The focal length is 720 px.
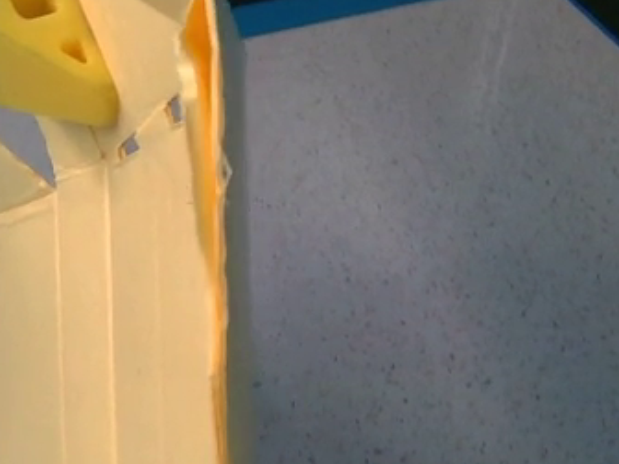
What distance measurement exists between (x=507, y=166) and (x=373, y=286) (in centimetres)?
16.5

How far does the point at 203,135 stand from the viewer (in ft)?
0.337

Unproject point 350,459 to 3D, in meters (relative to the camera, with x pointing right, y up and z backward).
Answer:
(0.024, -0.133, -0.416)

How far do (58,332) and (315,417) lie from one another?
24.5 cm

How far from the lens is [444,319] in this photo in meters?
0.488

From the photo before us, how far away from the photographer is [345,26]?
2.443 ft

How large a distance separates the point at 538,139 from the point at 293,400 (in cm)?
31.4

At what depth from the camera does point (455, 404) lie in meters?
0.443

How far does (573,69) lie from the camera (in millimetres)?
686

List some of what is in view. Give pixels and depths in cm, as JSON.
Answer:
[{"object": "paper box", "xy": [115, 347], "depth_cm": 19.0}]

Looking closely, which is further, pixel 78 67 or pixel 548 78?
pixel 548 78

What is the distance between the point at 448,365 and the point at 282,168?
21.9 centimetres

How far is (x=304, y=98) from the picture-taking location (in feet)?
2.173

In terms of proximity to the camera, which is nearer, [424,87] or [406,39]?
[424,87]

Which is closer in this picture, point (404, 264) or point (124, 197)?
point (124, 197)

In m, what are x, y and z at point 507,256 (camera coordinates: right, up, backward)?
(0.137, -0.019, -0.528)

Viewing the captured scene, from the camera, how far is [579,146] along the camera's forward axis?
610mm

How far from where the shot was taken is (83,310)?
20.5cm
